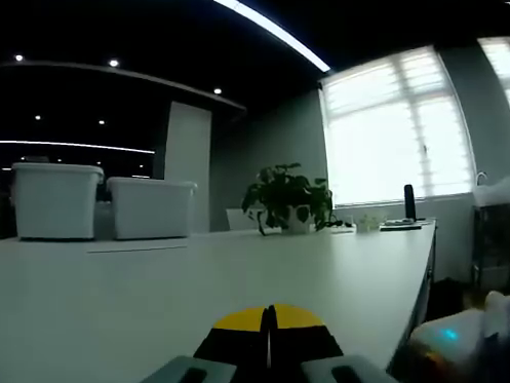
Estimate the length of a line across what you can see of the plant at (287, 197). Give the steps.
Actual size: about 40.4 cm
Edges: (242, 201), (332, 195)
Size in pixels = sqrt((332 - 242)^2 + (201 - 195)^2) = 90 px
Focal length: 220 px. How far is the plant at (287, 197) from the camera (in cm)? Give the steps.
Distance = focal length * actual size / size in pixels = 220 * 40.4 / 90 = 98.8 cm
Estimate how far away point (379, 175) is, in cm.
214.8
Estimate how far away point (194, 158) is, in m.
3.150
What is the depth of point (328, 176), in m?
2.597
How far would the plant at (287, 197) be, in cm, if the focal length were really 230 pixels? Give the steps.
Distance = focal length * actual size / size in pixels = 230 * 40.4 / 90 = 103.2 cm
